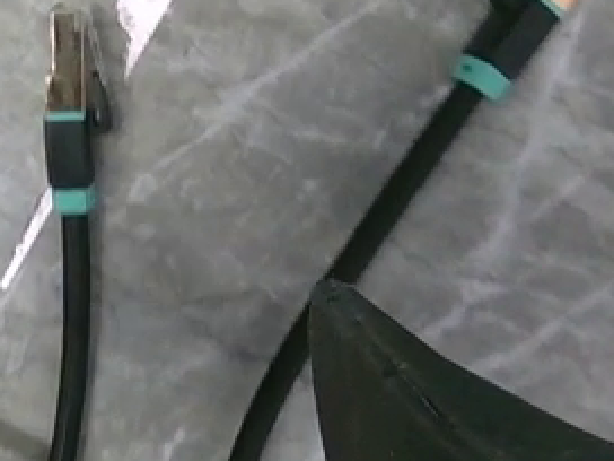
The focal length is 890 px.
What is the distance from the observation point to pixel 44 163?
0.190m

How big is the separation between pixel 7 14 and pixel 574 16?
0.121 meters

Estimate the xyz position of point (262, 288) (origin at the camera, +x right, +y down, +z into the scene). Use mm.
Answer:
(-10, 13, 204)

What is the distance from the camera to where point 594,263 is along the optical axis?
212mm

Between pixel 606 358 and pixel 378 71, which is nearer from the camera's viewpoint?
pixel 378 71

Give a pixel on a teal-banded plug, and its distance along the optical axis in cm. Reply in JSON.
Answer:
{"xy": [68, 73], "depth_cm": 17.6}

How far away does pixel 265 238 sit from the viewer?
0.659 feet

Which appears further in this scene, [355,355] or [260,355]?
[260,355]

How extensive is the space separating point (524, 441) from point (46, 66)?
135mm

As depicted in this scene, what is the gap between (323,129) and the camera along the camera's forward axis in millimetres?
196

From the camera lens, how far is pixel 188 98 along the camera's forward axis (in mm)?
191

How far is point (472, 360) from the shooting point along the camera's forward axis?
21.5 centimetres

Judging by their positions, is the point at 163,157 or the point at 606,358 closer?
the point at 163,157

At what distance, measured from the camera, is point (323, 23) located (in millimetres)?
191

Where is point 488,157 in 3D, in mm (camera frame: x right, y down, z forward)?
(39, -16, 203)

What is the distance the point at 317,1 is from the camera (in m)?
0.189

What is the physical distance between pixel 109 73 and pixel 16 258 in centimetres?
4.7
